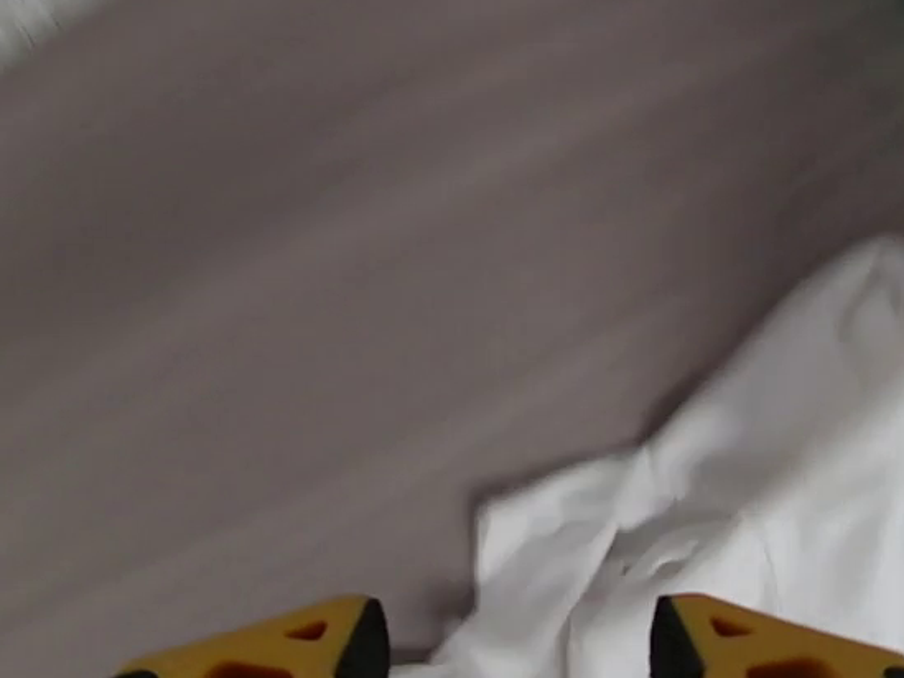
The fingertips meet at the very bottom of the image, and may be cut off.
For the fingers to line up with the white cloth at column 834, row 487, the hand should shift 18.0 cm to the right.
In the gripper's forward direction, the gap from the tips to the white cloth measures 18.8 cm.
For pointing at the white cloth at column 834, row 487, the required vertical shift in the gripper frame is down.
